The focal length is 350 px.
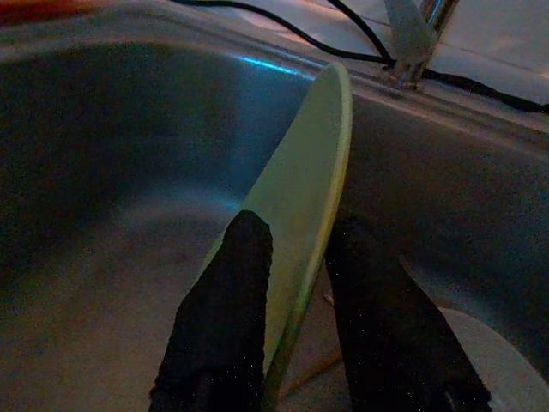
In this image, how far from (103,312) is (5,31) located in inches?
8.29

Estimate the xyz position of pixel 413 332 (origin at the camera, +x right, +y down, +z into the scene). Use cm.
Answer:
(2.4, 2.3, 6.0)

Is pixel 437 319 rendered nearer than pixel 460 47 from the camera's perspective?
Yes

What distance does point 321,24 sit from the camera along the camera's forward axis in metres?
0.348

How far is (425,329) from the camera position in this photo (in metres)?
0.061

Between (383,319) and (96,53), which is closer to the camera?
(383,319)

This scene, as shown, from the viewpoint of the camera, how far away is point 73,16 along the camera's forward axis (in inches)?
10.53

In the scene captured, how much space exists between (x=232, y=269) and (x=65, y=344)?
0.836 feet

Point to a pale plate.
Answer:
[484,365]

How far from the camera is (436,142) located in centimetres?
29.3

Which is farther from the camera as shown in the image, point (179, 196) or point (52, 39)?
point (179, 196)

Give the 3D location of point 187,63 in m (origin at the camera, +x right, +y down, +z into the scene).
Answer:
(-0.076, -0.122, 0.297)

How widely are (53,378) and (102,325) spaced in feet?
0.146

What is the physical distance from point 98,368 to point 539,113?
45.7 cm

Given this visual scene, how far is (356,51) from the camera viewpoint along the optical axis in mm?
345

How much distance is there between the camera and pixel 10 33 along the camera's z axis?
222 mm

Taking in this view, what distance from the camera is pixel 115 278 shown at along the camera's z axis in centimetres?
29.9

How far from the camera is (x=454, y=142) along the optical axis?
0.290 meters
